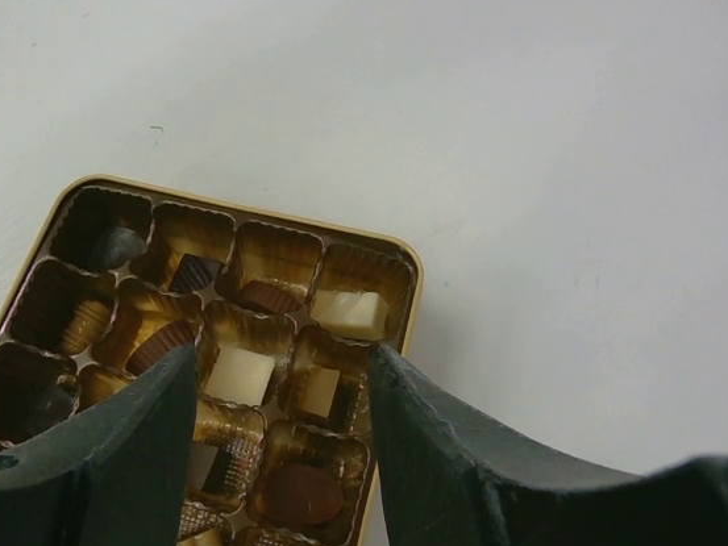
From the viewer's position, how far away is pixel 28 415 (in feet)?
0.791

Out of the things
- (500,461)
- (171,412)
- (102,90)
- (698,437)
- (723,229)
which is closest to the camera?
(500,461)

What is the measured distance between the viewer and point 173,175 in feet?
1.104

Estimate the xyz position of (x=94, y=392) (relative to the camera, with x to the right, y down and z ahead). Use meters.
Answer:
(-0.120, 0.053, 0.238)

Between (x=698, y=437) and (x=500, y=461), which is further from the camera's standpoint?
(x=698, y=437)

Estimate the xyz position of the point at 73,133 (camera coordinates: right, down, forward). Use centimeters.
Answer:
(-18.7, -9.0, 34.6)

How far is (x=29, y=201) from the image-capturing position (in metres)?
0.324

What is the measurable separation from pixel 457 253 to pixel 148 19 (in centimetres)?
27.3

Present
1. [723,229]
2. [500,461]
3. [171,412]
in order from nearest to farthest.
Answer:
[500,461] < [171,412] < [723,229]

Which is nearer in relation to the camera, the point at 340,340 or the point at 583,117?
the point at 340,340

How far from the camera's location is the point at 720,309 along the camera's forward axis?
0.318m

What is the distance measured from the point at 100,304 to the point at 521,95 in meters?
0.280

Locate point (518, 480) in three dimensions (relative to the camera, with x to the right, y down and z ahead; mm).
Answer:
(16, 23, 63)

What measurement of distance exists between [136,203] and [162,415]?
7.60 inches

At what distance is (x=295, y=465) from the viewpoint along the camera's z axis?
0.798ft

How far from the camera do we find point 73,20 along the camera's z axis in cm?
38.7

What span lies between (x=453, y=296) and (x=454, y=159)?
0.088 m

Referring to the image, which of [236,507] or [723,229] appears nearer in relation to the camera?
[236,507]

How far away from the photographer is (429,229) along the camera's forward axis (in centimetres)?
32.9

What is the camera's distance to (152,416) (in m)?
0.094

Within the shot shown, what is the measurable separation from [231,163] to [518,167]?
0.559 feet

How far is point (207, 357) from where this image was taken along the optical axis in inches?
10.12

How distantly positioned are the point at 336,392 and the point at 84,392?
11.2 cm
